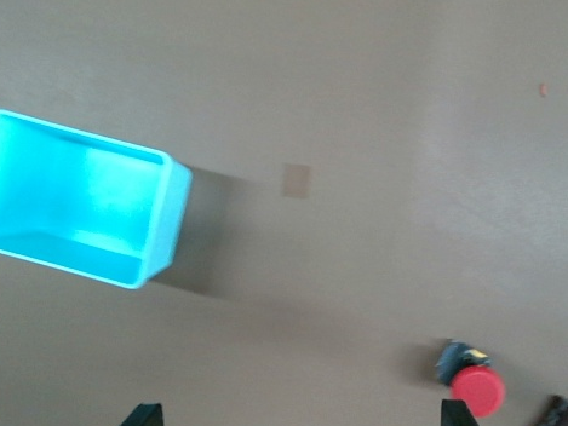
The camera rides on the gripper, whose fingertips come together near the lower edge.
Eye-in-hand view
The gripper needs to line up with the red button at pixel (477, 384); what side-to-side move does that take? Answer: 11.6 cm to the right
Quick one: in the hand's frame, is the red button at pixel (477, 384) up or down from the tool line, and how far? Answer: 6.4 cm down
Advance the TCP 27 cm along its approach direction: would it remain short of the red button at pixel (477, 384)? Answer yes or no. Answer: no
